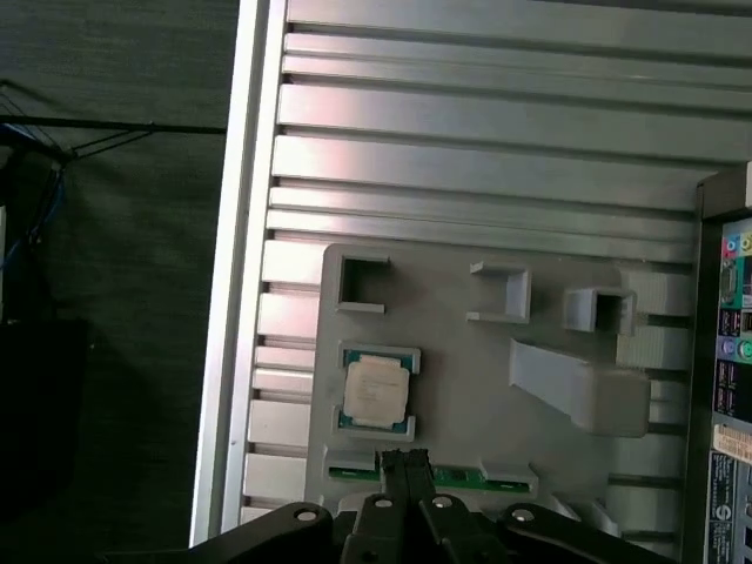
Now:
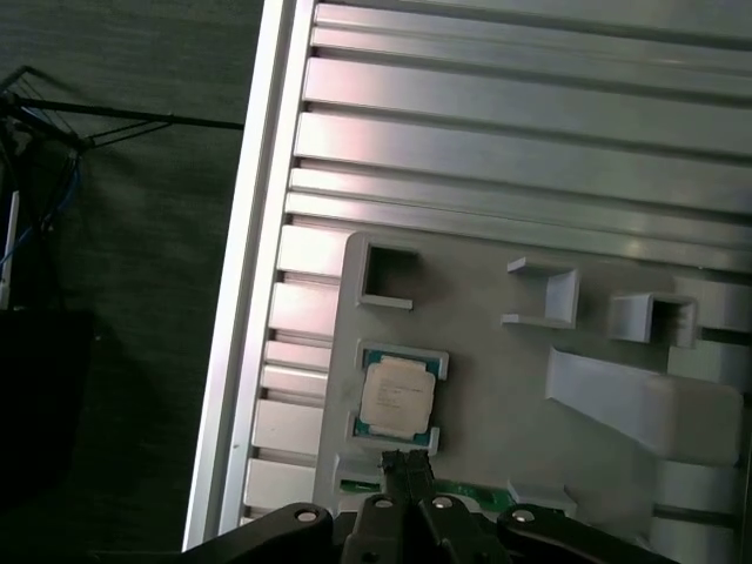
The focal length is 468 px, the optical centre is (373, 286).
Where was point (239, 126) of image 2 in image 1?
[221, 131]
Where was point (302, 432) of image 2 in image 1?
[293, 427]
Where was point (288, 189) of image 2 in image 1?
[268, 207]
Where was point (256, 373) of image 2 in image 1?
[248, 375]
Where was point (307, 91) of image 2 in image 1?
[281, 115]
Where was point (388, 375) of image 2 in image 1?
[367, 372]
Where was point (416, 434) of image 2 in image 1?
[394, 423]
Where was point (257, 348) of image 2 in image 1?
[248, 353]
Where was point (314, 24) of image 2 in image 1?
[284, 52]
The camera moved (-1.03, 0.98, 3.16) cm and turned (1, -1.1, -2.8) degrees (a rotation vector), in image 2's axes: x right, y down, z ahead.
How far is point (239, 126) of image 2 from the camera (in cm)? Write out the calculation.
Same point in image 1: (221, 131)
Lens distortion: small
With the camera's turn undone = (221, 131) rotated by (-1, 1.1, 2.8) degrees = (239, 134)
Parallax in y = 134 − 126 = 8 px, too small to triangulate
Estimated depth ≈ 118.3 cm
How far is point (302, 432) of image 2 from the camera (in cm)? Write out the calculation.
Same point in image 1: (293, 427)
Lens distortion: small
With the camera's turn undone = (293, 427) rotated by (-1, 1.1, 2.8) degrees = (295, 432)
Parallax in x = 295 − 302 = -7 px, too small to triangulate
Estimated depth ≈ 31.1 cm
